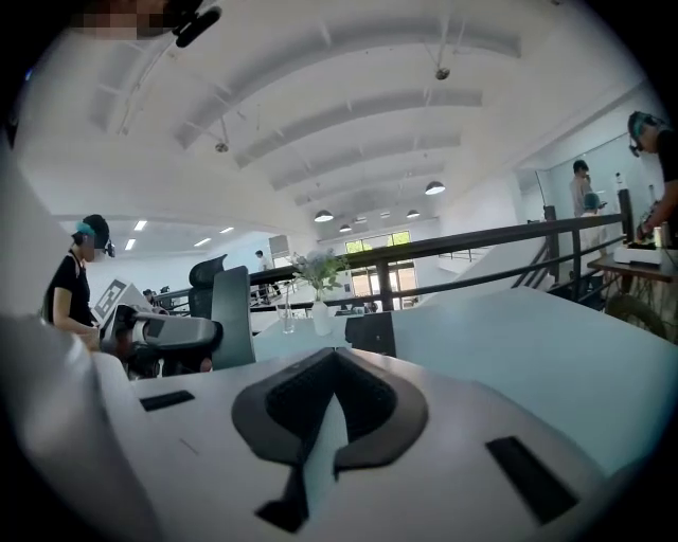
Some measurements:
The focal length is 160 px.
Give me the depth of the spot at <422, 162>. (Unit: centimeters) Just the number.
406.6

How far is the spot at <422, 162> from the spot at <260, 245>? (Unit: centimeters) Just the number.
638.7

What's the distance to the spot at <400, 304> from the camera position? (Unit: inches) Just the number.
261.2

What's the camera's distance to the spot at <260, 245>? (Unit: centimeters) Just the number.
590.7

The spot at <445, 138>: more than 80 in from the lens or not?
Yes.

